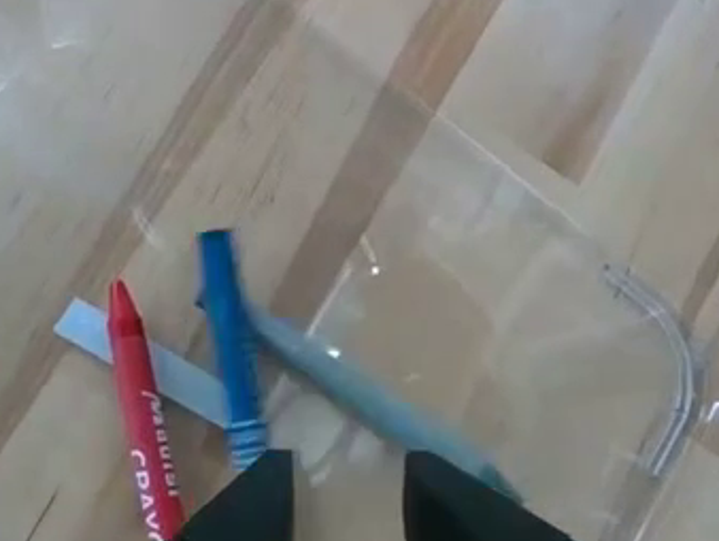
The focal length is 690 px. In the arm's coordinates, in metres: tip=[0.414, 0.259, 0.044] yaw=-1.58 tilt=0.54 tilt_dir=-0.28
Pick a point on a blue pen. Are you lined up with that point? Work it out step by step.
Blue pen: at (245, 431)
Spot straight below the gripper: (306, 485)
Error right in the image ≈ -0.014 m
Error up in the image ≈ 0.012 m
Image right, in the arm's axes = (cos(yaw), sin(yaw)) = (cos(-1.58), sin(-1.58)) = (-0.009, -1.000)
Image up, in the arm's axes = (-sin(yaw), cos(yaw)) = (1.000, -0.009)
Move = error right × image right + error up × image up = -0.014 × (-0.009, -1.000) + 0.012 × (1.000, -0.009) = (0.012, 0.014) m
Target = tip + move = (0.414, 0.259) + (0.012, 0.014) = (0.426, 0.273) m
Distance to move = √(0.012² + 0.014²) = 0.018 m
Lined up (within 0.02 m)? 0.018 < 0.02, so yes
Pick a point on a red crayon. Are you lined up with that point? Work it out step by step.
Red crayon: at (137, 390)
Spot straight below the gripper: (306, 485)
Error right in the image ≈ -0.038 m
Error up in the image ≈ 0.020 m
Image right, in the arm's axes = (cos(yaw), sin(yaw)) = (cos(-1.58), sin(-1.58)) = (-0.009, -1.000)
Image up, in the arm's axes = (-sin(yaw), cos(yaw)) = (1.000, -0.009)
Move = error right × image right + error up × image up = -0.038 × (-0.009, -1.000) + 0.020 × (1.000, -0.009) = (0.020, 0.038) m
Target = tip + move = (0.414, 0.259) + (0.020, 0.038) = (0.434, 0.297) m
Distance to move = √(0.020² + 0.038²) = 0.043 m
Lined up (within 0.02 m)? 0.043 ≥ 0.02, so no
